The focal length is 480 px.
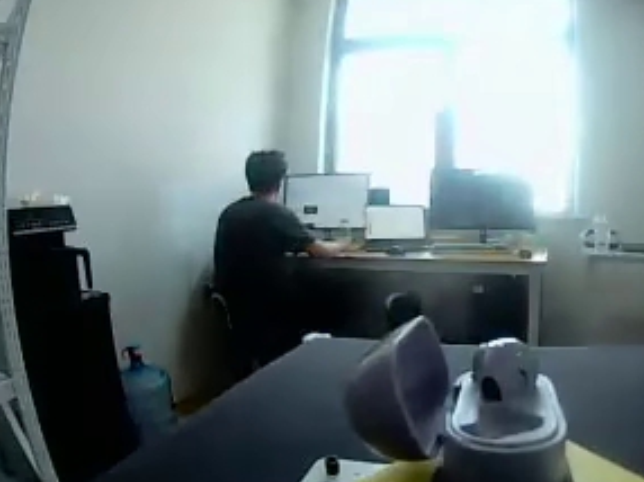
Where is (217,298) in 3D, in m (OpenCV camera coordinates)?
(-0.480, 0.242, 2.088)

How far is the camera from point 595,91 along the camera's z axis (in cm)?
241.1

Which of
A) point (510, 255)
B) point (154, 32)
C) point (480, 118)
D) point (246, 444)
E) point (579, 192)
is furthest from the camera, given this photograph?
point (480, 118)

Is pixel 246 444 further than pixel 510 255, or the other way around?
pixel 510 255

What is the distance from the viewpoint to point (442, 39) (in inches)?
112.37

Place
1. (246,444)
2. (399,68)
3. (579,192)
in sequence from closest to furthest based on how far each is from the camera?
(246,444)
(579,192)
(399,68)

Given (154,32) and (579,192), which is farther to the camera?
(579,192)

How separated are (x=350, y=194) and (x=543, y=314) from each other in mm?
1346

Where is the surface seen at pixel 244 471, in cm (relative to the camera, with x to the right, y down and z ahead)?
(-7.8, 18.5, 36.4)

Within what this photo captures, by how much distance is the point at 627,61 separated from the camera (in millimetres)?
2306

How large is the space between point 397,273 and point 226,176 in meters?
1.209

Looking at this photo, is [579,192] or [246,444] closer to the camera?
[246,444]

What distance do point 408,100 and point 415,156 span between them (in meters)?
0.383

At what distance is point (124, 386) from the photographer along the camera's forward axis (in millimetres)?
1631

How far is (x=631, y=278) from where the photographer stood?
2.274 metres

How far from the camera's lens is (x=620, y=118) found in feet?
7.709

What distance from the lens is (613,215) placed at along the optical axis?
2389 mm

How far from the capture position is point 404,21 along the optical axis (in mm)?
2974

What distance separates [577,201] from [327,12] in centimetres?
219.3

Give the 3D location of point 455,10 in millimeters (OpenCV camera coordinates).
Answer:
(773, -1544, 2804)

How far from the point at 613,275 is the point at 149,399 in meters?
2.465

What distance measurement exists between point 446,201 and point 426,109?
2.461 ft

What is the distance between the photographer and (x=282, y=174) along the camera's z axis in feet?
7.453
